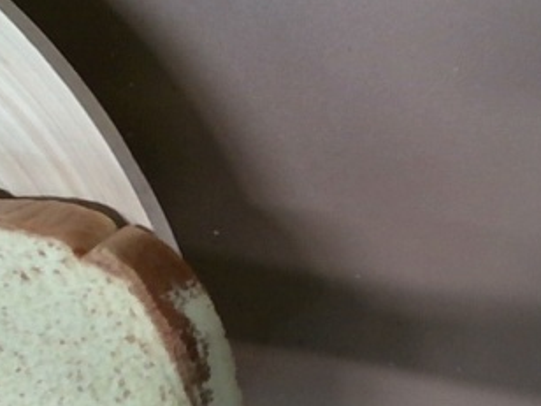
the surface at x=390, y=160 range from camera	19.7 cm
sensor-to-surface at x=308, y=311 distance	22.9 cm
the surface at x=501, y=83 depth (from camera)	17.6 cm
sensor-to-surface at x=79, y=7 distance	22.1 cm
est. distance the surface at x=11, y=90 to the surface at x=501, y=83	14.4 cm
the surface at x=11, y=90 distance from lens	21.0 cm
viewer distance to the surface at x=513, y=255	19.2 cm
